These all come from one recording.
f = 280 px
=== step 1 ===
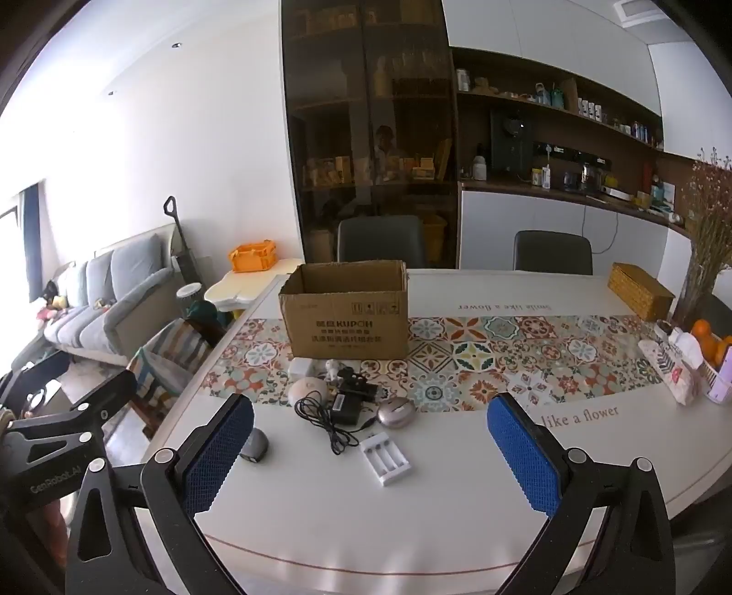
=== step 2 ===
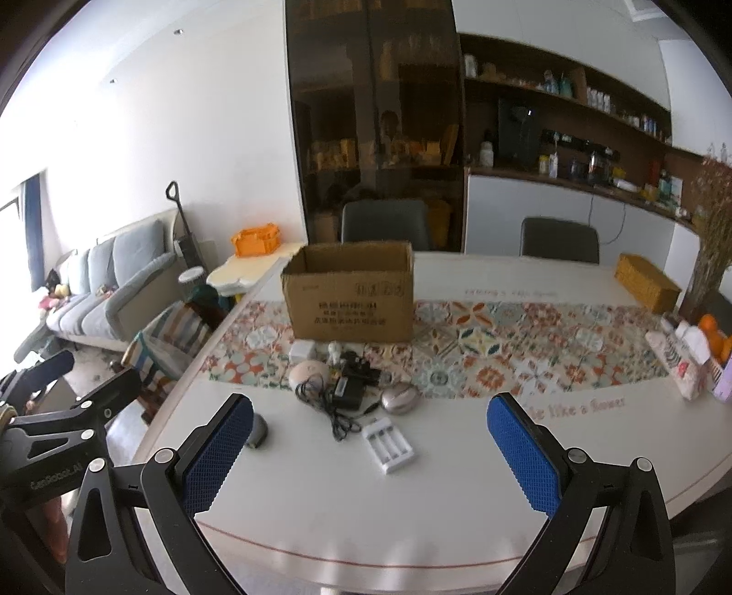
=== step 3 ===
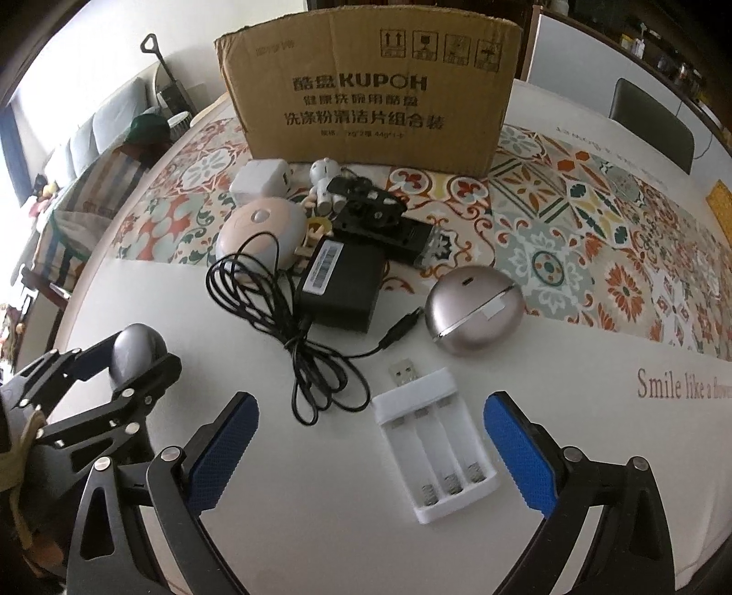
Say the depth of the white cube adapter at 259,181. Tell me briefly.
Close to 198 millimeters.
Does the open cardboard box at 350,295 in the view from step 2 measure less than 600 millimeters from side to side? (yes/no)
Yes.
